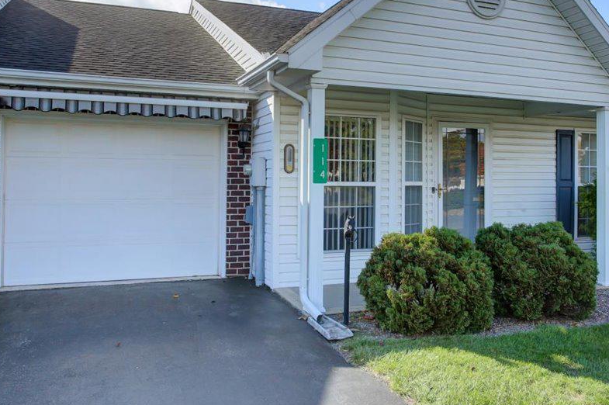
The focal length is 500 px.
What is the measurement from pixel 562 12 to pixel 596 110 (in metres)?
1.69

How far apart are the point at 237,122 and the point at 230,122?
0.38 ft

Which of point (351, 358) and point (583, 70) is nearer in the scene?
point (351, 358)

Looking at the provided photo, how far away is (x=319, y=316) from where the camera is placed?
559 centimetres

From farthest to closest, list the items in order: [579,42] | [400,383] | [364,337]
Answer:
[579,42] > [364,337] > [400,383]

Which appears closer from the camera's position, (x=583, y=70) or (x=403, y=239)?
(x=403, y=239)

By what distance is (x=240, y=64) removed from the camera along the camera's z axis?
8160 millimetres

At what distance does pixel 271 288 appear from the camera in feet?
23.4

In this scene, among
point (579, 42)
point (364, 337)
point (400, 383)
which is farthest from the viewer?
point (579, 42)

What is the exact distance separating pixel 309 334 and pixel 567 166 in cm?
691

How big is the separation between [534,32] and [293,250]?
15.2 ft

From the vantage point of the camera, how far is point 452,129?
8.49 meters

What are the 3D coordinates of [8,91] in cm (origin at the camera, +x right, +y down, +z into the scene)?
(-367, -139, 630)

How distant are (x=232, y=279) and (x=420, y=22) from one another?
4580 mm

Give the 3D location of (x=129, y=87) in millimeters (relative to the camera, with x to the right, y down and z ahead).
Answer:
(-2403, -1595, 6889)

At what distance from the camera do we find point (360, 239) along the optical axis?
7.58 m

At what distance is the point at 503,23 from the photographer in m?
6.57

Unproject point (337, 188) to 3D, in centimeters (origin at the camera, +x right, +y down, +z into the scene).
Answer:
(49, -21, 729)

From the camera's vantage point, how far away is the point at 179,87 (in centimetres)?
704

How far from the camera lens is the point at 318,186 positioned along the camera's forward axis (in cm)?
582

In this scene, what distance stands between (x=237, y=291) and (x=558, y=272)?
162 inches

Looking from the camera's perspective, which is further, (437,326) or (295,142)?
(295,142)

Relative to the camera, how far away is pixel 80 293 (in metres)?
6.86
